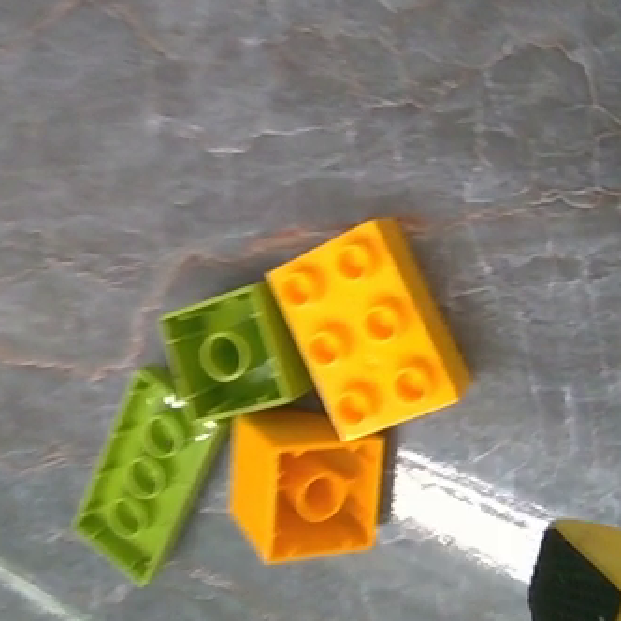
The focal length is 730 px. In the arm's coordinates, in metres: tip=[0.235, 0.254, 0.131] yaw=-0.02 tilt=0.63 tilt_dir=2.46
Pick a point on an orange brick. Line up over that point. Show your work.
Orange brick: at (382, 358)
Spot straight below the gripper: (432, 398)
Gap right in the picture ≈ -0.012 m
Gap up in the picture ≈ 0.009 m
Picture right, in the arm's axes = (cos(yaw), sin(yaw)) = (cos(-0.02), sin(-0.02)) = (1.000, -0.020)
Picture up, in the arm's axes = (-sin(yaw), cos(yaw)) = (0.020, 1.000)
Move = gap right · picture right + gap up · picture up = -0.012 · (1.000, -0.020) + 0.009 · (0.020, 1.000) = (-0.012, 0.009) m
Target = tip + move = (0.235, 0.254) + (-0.012, 0.009) = (0.223, 0.263) m
Length of the move = √((-0.012)² + 0.009²) = 0.015 m
Lined up already (within 0.02 m)? 0.015 < 0.02, so yes
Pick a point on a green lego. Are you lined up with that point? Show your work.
Green lego: at (158, 457)
Spot straight below the gripper: (432, 398)
Gap right in the picture ≈ -0.086 m
Gap up in the picture ≈ -0.031 m
Picture right, in the arm's axes = (cos(yaw), sin(yaw)) = (cos(-0.02), sin(-0.02)) = (1.000, -0.020)
Picture up, in the arm's axes = (-sin(yaw), cos(yaw)) = (0.020, 1.000)
Move = gap right · picture right + gap up · picture up = -0.086 · (1.000, -0.020) + (-0.031) · (0.020, 1.000) = (-0.087, -0.029) m
Target = tip + move = (0.235, 0.254) + (-0.087, -0.029) = (0.148, 0.225) m
Length of the move = √((-0.087)² + (-0.029)²) = 0.092 m
Lined up (within 0.02 m)? 0.092 ≥ 0.02, so no
